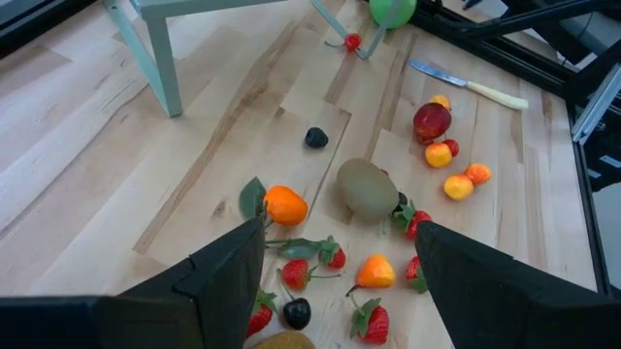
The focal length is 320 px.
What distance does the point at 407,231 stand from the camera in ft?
1.102

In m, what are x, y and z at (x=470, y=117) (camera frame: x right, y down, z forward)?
(0.242, -0.092, 0.482)

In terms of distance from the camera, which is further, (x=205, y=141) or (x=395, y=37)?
(x=395, y=37)

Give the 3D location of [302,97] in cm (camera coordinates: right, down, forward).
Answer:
(-1.4, -10.4, 40.9)

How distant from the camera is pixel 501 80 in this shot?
1.836 ft

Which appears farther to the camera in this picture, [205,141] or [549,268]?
[549,268]

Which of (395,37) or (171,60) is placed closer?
(171,60)

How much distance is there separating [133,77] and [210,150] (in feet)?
0.427

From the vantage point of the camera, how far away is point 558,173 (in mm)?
472

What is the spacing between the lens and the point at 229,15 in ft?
1.481

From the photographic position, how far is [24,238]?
9.92 inches

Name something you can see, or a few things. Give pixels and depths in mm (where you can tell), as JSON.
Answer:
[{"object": "green fruit", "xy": [380, 11]}, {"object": "orange fruit", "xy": [283, 205], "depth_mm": 286}, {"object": "kiwi", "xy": [368, 189], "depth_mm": 318}]

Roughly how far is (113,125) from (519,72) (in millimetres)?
655

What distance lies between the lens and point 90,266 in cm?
25.5

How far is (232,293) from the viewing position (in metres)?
0.077

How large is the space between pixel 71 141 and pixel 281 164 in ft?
0.678

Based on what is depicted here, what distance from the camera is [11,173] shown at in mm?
273

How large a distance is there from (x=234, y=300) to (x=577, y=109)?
0.727 m
